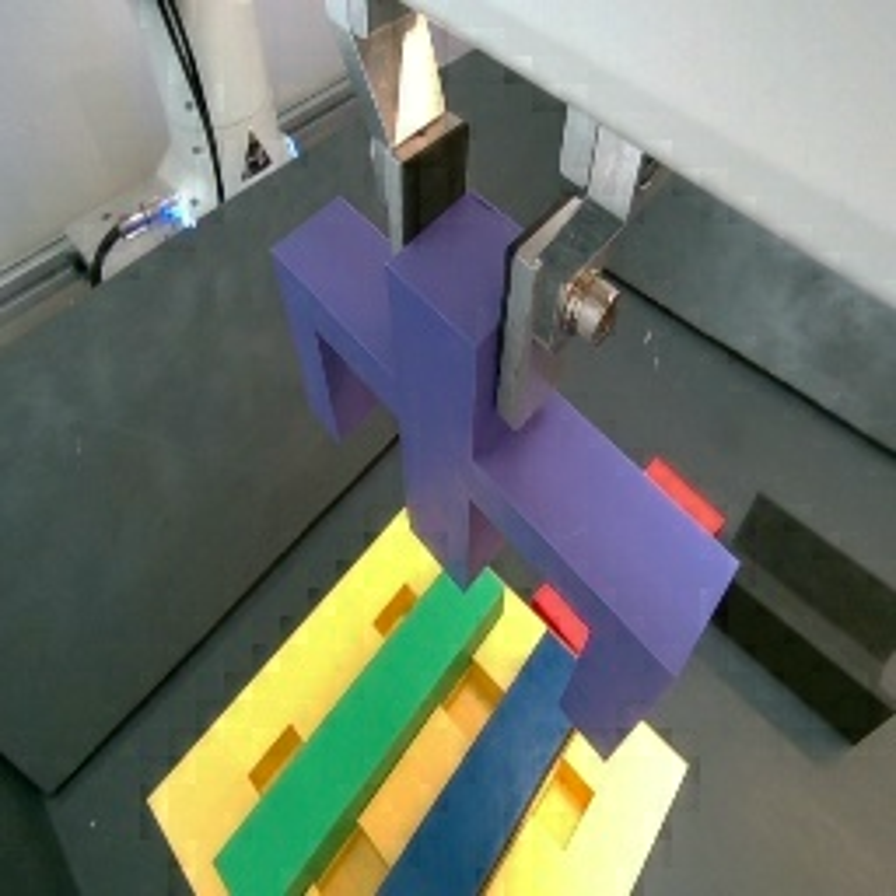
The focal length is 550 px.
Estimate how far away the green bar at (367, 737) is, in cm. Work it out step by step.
Real size ≈ 4.1 cm
Opposite edges: (332, 710), (392, 757)
Size in pixels = √((392 − 332)² + (757 − 710)²) = 76 px
Depth = focal length × real size ÷ size in pixels = 550 × 4.1 ÷ 76 = 29.7 cm
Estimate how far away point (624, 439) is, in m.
0.525
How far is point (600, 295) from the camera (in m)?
0.109
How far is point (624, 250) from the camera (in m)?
0.633
